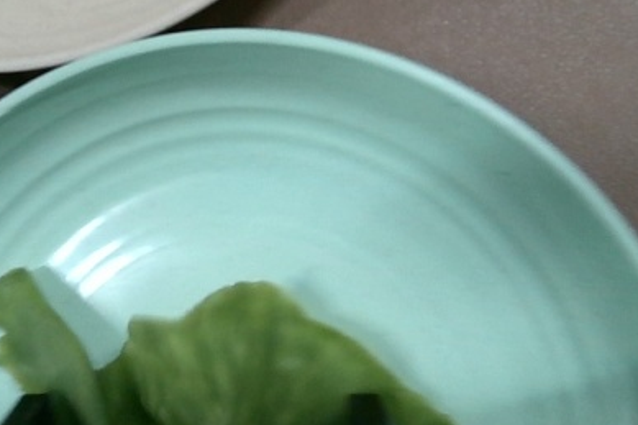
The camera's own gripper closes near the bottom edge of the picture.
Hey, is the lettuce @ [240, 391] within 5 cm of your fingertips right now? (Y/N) Y
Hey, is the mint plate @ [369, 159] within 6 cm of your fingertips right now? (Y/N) N
